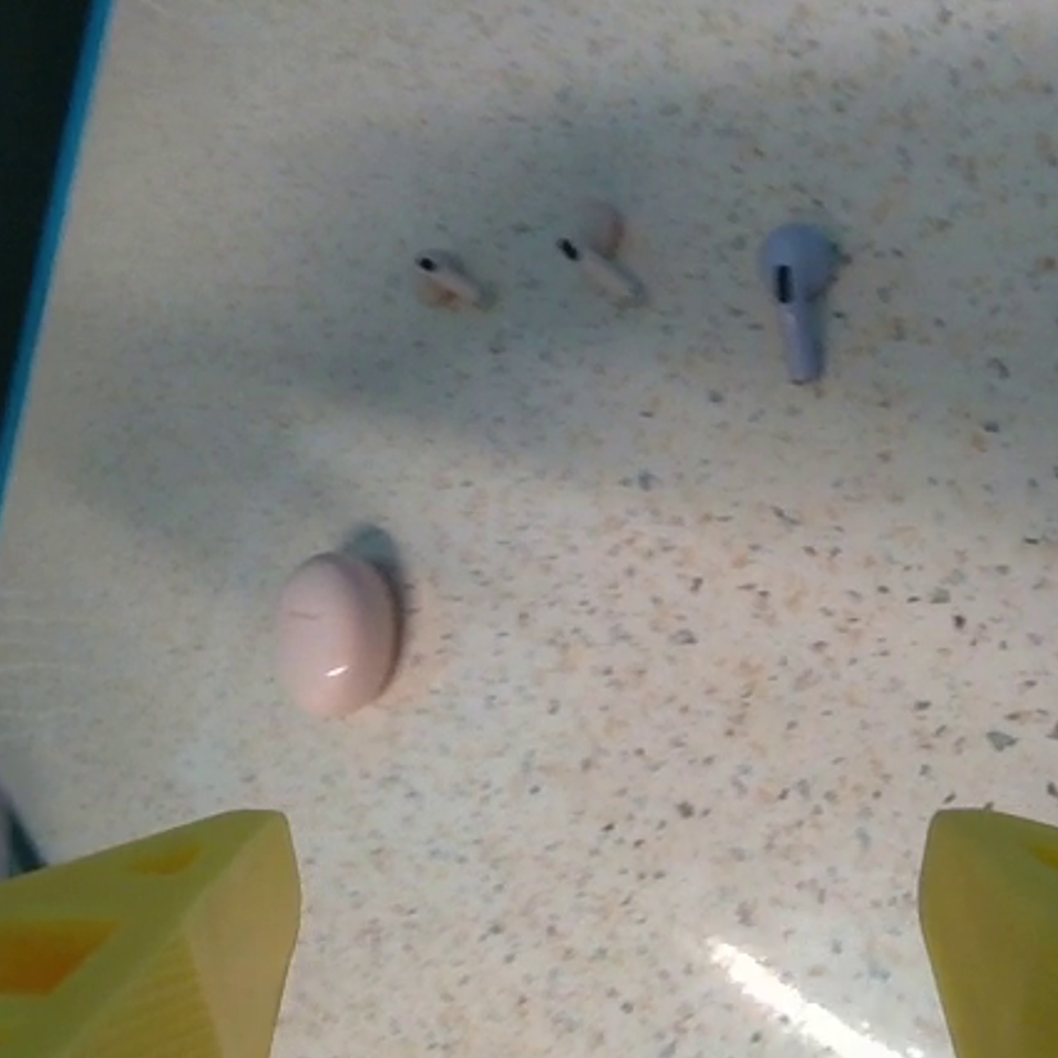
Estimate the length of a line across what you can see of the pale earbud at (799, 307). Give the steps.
Actual size ≈ 3.2 cm
Edge pixels: (799, 224), (799, 381)
Size in the image = 381 − 224 = 157 px
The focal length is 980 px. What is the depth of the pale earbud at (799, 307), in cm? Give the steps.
Depth = focal length × actual size / size in the image = 980 × 3.2 / 157 = 20.0 cm
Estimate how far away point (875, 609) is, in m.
0.184
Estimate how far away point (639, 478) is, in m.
0.231
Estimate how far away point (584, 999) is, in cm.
22.0
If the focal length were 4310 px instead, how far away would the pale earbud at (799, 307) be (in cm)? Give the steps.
Depth = focal length × actual size / size in the image = 4310 × 3.2 / 157 = 87.8 cm
